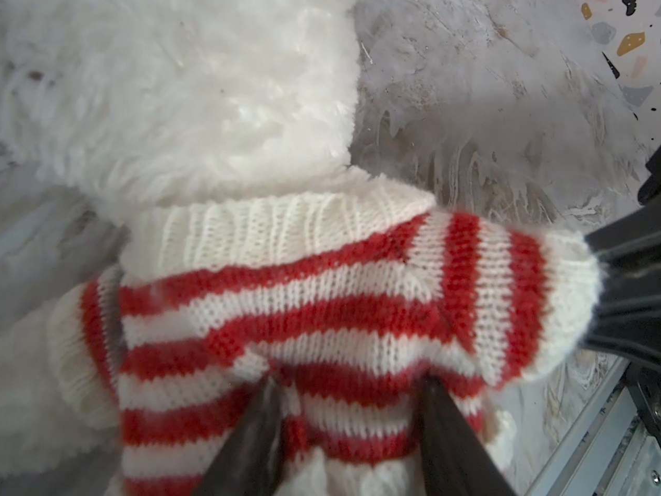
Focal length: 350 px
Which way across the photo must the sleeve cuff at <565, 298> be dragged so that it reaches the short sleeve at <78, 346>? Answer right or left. left
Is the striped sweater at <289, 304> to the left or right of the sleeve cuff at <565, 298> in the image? left
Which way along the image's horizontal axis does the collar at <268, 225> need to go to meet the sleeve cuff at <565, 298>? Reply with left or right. right
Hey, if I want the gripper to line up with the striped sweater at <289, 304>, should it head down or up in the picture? up
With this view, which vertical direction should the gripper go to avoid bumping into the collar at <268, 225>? down
